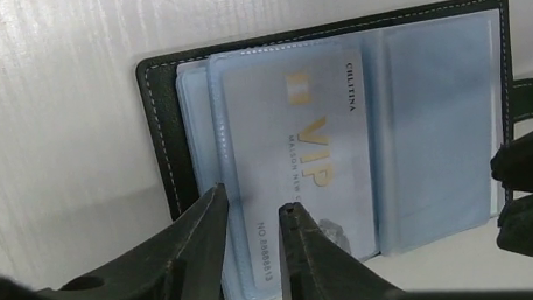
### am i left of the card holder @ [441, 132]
Yes.

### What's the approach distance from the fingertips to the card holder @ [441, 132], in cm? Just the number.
5.1

